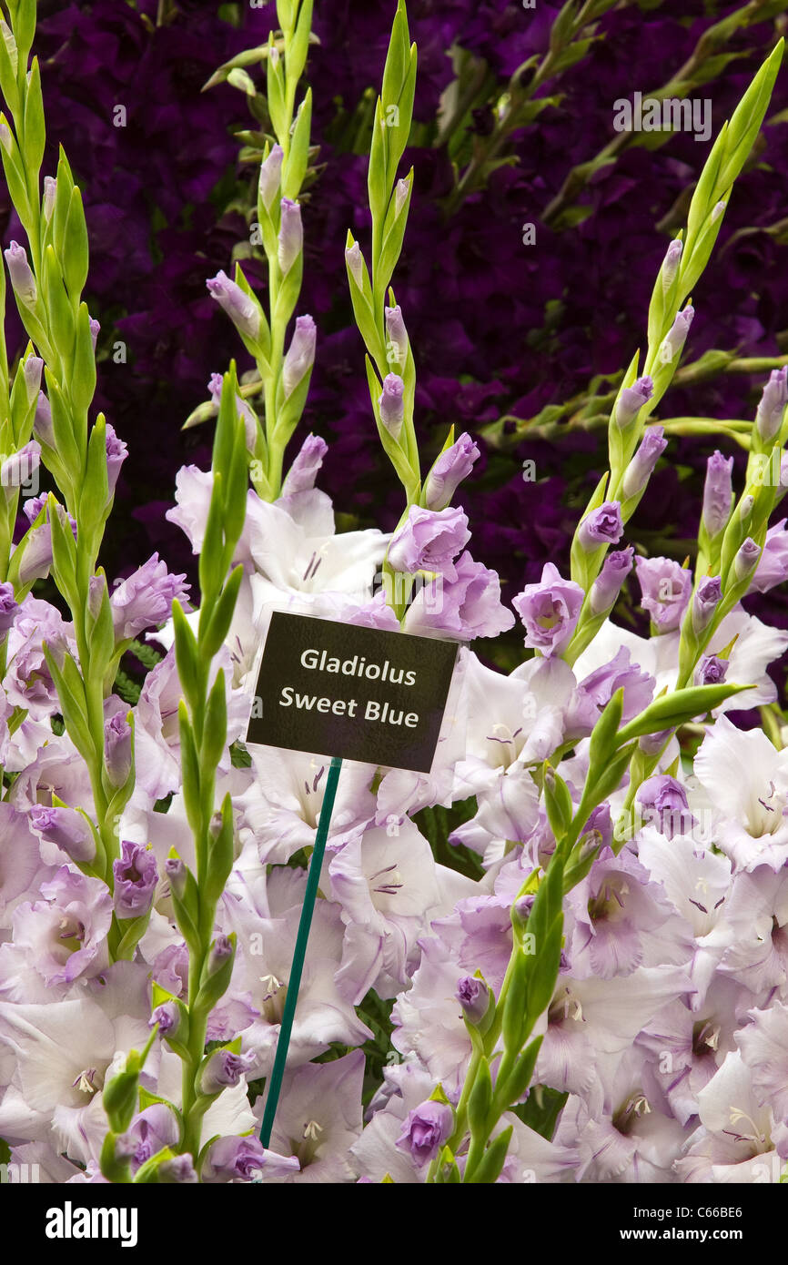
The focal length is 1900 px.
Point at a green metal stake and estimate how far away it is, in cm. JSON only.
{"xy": [298, 953], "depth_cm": 105.6}
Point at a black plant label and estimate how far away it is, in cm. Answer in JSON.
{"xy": [350, 693], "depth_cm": 102.8}
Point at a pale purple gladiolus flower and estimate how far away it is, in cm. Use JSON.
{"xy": [460, 605], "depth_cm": 107.8}
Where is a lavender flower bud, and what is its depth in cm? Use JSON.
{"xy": [717, 493], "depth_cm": 115.0}
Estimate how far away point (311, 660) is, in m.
1.028
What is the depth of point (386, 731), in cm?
102.4
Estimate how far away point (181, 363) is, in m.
1.650
